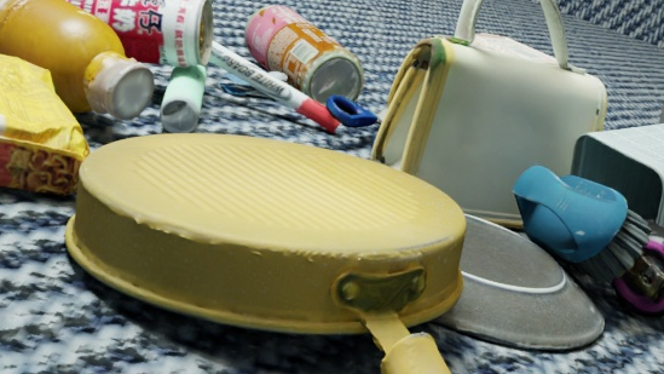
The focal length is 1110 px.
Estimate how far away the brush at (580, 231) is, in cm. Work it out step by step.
Edge pixels: (517, 178), (638, 258)
Physical span across the view: about 9.5 cm
Apparent span = sqrt((638 - 517)^2 + (258 - 178)^2) = 145 px
Distance from the camera = focal length * physical span / apparent span = 1110 * 9.5 / 145 = 72.7 cm
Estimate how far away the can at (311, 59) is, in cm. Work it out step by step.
Edge pixels: (249, 18), (358, 96)
Physical span across the view: about 11.8 cm
Apparent span = sqrt((358 - 249)^2 + (96 - 18)^2) = 134 px
Distance from the camera = focal length * physical span / apparent span = 1110 * 11.8 / 134 = 97.7 cm
